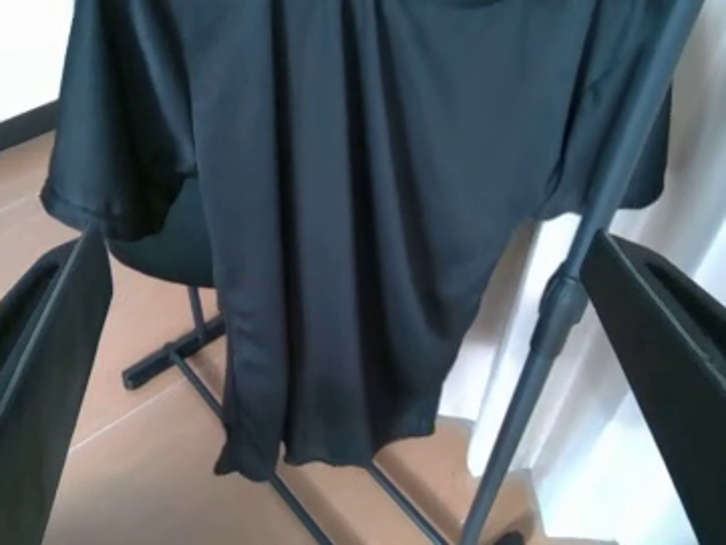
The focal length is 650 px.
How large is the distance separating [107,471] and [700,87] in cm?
114.2

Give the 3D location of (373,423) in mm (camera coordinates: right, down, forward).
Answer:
(10, 155, 660)

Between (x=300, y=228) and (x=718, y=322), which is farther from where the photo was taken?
(x=300, y=228)

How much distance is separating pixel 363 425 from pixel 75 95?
0.403m

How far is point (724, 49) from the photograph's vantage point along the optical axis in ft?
1.977

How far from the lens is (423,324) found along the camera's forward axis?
62.3cm

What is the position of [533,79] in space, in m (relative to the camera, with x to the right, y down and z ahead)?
(0.133, -0.151, 0.519)

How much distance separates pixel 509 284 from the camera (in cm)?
99.9

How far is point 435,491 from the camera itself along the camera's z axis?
124.2 cm

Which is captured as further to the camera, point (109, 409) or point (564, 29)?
point (109, 409)

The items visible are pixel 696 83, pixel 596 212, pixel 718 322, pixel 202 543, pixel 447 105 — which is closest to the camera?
pixel 718 322

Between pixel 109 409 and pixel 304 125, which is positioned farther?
pixel 109 409

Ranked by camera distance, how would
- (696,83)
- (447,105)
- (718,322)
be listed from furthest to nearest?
(696,83) > (447,105) > (718,322)

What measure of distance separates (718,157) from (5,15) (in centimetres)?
178.8

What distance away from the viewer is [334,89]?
46.9 centimetres

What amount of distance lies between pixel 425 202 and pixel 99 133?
0.274 metres

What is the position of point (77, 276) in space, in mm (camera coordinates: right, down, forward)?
(-55, 1, 119)

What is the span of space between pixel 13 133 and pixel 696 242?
6.180ft

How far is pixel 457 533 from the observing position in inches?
46.64

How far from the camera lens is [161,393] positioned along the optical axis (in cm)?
134.0

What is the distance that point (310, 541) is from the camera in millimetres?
1156

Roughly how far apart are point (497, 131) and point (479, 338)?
0.644 m

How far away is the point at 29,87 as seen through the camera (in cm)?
184.0
